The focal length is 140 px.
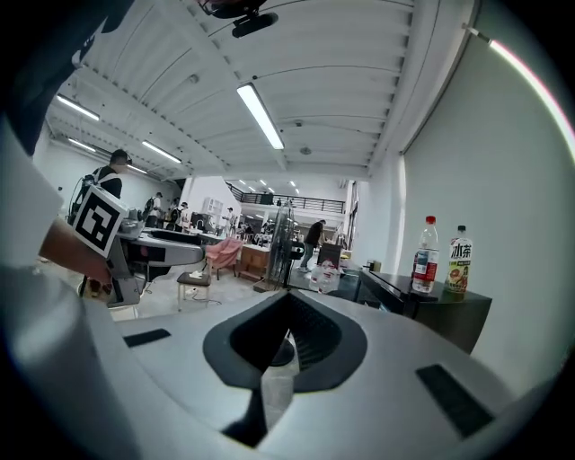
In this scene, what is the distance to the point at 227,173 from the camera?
11.893ft

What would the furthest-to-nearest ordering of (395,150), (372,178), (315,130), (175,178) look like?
1. (175,178)
2. (372,178)
3. (315,130)
4. (395,150)

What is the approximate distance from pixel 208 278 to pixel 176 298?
65.3 centimetres

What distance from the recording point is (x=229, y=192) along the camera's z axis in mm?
4498

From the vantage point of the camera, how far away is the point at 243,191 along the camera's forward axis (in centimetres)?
469.6

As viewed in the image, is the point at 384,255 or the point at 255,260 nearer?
the point at 384,255

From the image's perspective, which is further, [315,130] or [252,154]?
[252,154]

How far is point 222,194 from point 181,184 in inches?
69.38

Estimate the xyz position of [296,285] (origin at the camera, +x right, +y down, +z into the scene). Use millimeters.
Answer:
(108, 1247, 2622)

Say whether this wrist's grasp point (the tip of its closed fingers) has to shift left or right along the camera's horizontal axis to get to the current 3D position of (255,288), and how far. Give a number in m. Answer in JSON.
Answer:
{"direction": "left", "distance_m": 0.674}

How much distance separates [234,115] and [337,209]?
4328 mm

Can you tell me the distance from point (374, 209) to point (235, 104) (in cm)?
287.4

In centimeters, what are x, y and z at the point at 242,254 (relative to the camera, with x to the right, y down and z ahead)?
(-112.0, 70.8, 299.1)

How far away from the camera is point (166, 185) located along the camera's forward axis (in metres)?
3.968

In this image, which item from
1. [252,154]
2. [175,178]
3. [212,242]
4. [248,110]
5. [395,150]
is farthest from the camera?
[175,178]

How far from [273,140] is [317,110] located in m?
0.796

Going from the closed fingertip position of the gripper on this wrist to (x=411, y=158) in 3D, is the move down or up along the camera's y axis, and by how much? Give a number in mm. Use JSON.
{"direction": "up", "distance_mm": 904}

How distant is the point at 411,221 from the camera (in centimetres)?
129.0

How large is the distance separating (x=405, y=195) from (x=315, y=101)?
67.79 inches

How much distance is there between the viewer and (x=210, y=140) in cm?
250.3

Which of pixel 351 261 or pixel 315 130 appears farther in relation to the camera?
pixel 351 261

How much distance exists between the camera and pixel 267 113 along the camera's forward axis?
4.590ft

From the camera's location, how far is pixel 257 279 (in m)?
2.827

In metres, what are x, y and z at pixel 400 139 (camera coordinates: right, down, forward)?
(1.465, -1.130, 1.347)

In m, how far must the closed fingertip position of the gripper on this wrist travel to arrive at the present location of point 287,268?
1.042

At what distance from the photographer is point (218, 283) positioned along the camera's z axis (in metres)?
2.322

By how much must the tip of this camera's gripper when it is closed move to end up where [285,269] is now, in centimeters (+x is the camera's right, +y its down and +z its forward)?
(-3.8, 32.7, 98.1)
